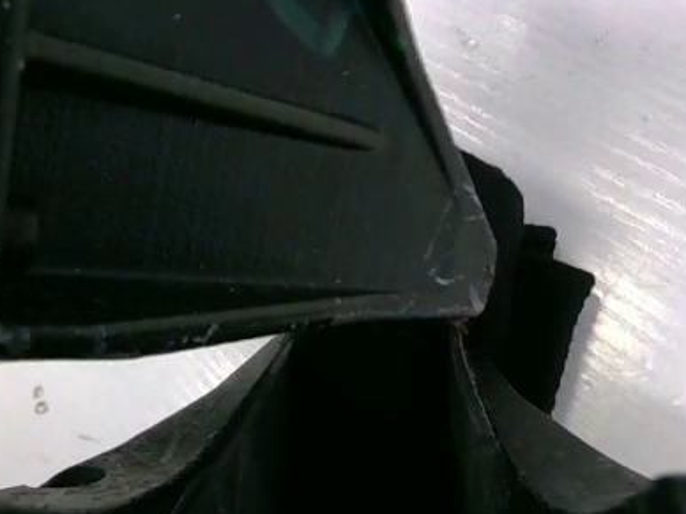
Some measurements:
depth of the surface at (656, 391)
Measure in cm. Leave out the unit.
14
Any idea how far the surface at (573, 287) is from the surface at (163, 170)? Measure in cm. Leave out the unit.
10
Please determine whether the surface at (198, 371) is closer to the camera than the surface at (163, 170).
no
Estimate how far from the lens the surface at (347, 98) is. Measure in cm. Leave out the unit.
8
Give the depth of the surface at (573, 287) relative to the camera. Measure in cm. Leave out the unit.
15
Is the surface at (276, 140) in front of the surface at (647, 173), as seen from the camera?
yes
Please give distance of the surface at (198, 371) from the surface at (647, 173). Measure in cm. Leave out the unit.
13
